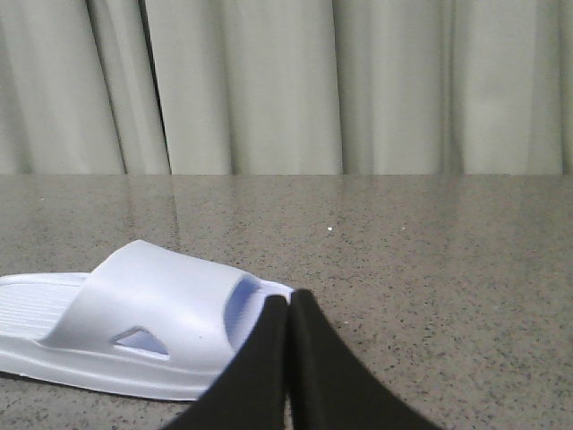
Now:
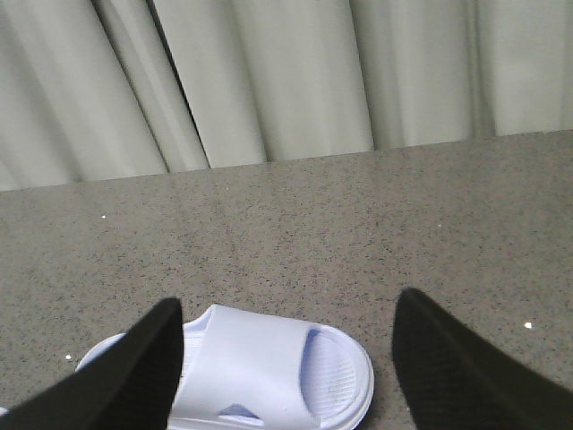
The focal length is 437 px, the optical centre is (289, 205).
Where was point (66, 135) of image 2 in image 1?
[25, 123]
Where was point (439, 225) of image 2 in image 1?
[403, 228]
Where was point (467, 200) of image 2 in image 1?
[434, 213]
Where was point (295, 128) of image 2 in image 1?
[265, 144]
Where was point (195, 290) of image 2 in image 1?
hidden
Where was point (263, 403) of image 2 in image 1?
[173, 329]
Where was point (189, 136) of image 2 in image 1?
[155, 137]
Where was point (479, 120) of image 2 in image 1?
[448, 158]
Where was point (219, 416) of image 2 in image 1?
[114, 345]
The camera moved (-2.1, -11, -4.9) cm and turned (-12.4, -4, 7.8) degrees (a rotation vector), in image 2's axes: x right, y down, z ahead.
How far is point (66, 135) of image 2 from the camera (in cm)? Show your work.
Same point in image 1: (25, 123)
Lens distortion: small
Corrected for the turn = (25, 123) rotated by (12.4, 4, -7.8) degrees = (37, 62)
Disparity in y = 62 - 135 = -73 px
Pixels from centre = 62 - 205 = -143 px
Depth = (focal length * move down - pixels from centre * move ahead) / disparity = (437 * (-11) - (-143) * (-4.9)) / (-73) = (-4807 - 700.7) / (-73) = -5507.7 / (-73) = 75.4 cm
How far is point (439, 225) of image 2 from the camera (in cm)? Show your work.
Same point in image 1: (403, 228)
Lens distortion: small
Corrected for the turn = (403, 228) rotated by (12.4, 4, -7.8) degrees = (434, 114)
Disparity in y = 114 - 225 = -111 px
Pixels from centre = 114 - 205 = -91 px
Depth = (focal length * move down - pixels from centre * move ahead) / disparity = (437 * (-11) - (-91) * (-4.9)) / (-111) = (-4807 - 445.9) / (-111) = -5252.9 / (-111) = 47.3 cm
